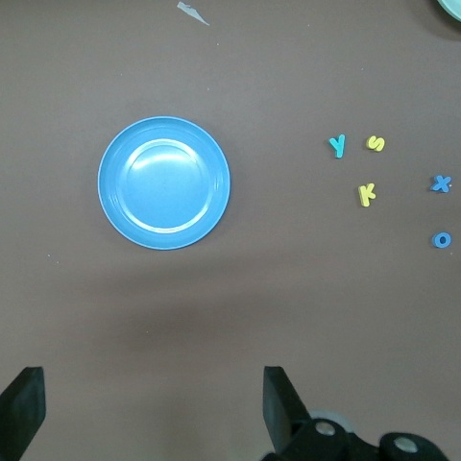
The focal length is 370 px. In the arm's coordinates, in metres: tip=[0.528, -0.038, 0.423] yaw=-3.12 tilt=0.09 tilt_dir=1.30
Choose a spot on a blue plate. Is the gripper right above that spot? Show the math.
Blue plate: at (165, 183)
Spot straight below the gripper: (179, 228)
Error right in the picture ≈ -0.020 m
Error up in the picture ≈ 0.068 m
Picture right, in the arm's axes = (cos(yaw), sin(yaw)) = (cos(-3.12), sin(-3.12)) = (-1.000, -0.022)
Picture up, in the arm's axes = (-sin(yaw), cos(yaw)) = (0.022, -1.000)
Move = error right * picture right + error up * picture up = -0.020 * (-1.000, -0.022) + 0.068 * (0.022, -1.000) = (0.021, -0.068) m
New position = tip + move = (0.528, -0.038) + (0.021, -0.068) = (0.549, -0.106) m
Distance to move = sqrt(0.021^2 + (-0.068)^2) = 0.071 m
Lined up (within 0.02 m)? 0.071 >= 0.02, so no
